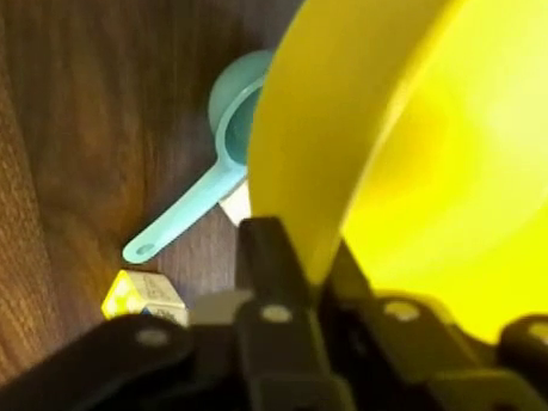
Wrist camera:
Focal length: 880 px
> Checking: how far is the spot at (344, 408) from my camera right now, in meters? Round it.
0.10 meters or so.
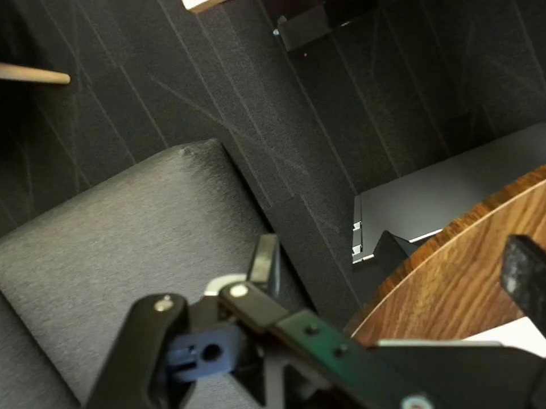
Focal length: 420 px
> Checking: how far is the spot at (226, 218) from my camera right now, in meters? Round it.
1.08 meters or so.
